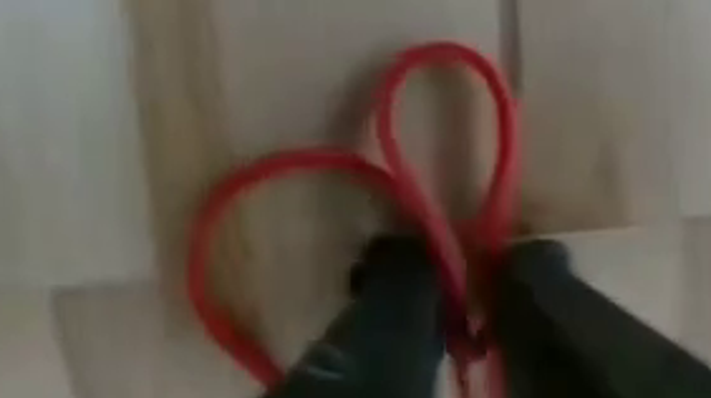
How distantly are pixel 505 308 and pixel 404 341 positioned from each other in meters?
0.02

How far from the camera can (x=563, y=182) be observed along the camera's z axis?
104 millimetres

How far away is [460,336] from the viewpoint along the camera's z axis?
10.7 centimetres

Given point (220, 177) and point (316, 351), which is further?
point (220, 177)

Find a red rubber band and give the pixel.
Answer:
(354,187)

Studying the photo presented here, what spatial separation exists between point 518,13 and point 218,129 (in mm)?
38

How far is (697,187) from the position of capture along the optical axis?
0.348 feet

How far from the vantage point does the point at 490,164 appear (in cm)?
10.2

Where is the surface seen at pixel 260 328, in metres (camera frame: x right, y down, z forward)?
(-0.012, 0.016, 0.105)

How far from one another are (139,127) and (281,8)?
0.02 metres

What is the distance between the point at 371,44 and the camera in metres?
0.10

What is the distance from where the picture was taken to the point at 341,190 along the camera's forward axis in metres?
0.10

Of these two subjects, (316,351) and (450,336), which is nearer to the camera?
(316,351)

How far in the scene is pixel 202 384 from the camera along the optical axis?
0.351 ft

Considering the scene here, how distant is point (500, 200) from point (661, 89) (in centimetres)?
2.5

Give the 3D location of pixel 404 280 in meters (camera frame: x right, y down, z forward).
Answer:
(0.006, 0.009, 0.091)

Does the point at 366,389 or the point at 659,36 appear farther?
the point at 659,36

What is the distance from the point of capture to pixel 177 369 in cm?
10.6
